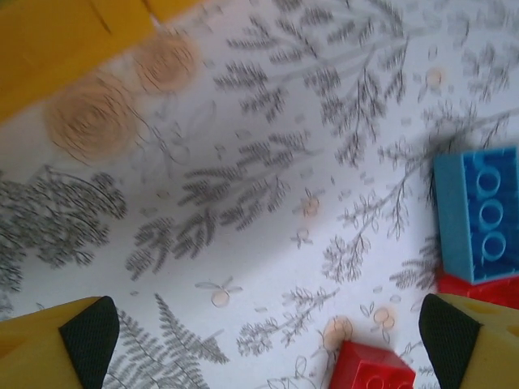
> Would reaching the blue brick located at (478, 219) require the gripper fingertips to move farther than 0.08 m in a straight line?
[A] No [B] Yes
B
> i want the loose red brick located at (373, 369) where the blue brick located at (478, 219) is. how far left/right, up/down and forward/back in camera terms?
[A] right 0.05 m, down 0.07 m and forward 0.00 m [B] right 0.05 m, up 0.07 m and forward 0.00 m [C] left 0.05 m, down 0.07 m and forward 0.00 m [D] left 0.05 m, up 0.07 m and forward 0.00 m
B
